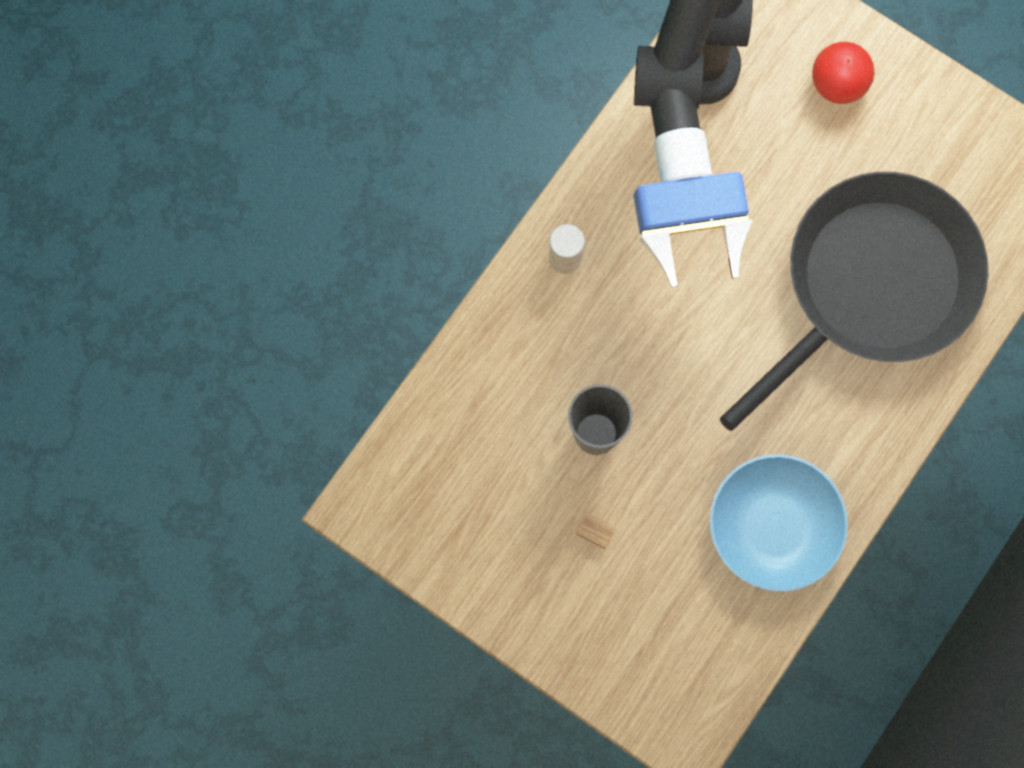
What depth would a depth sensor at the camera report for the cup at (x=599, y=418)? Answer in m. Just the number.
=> 2.19
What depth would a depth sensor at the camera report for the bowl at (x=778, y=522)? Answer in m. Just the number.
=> 2.16
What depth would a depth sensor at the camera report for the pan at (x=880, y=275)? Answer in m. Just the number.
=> 2.23
